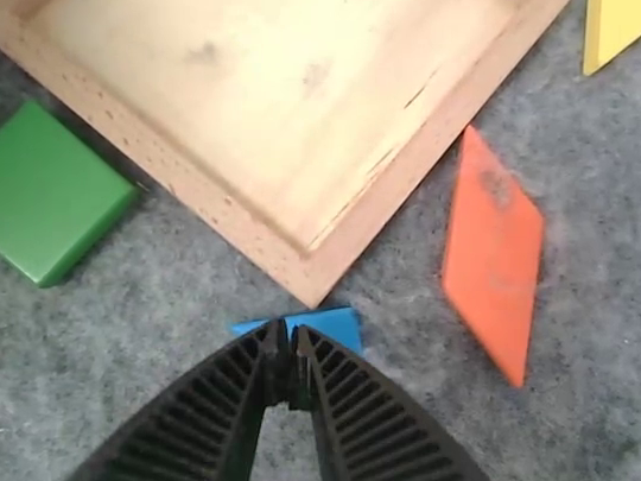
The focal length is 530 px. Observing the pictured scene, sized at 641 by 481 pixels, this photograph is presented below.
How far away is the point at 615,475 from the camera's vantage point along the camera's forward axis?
0.154 meters

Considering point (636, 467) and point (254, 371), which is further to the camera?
point (636, 467)

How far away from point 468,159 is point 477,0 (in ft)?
0.167

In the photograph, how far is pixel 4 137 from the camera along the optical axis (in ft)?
0.462

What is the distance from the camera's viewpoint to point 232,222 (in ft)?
0.474

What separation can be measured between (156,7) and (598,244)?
0.147m

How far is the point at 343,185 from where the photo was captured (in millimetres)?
154

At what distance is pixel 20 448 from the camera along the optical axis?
0.142 metres

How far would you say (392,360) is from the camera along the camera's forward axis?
15.2 cm

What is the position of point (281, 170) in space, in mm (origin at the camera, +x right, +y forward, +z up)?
(-11, 153, 20)

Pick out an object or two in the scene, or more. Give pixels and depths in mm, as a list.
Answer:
- orange parallelogram (494, 253): 148 mm

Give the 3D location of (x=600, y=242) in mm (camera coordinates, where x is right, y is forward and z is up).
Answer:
(85, 162, -1)

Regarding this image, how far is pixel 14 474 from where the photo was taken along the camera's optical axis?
0.462ft

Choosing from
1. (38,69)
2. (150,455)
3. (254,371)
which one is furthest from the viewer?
(38,69)

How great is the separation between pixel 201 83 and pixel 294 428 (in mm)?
100

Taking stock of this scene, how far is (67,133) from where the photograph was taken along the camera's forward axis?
142 millimetres

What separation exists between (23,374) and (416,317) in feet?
0.354
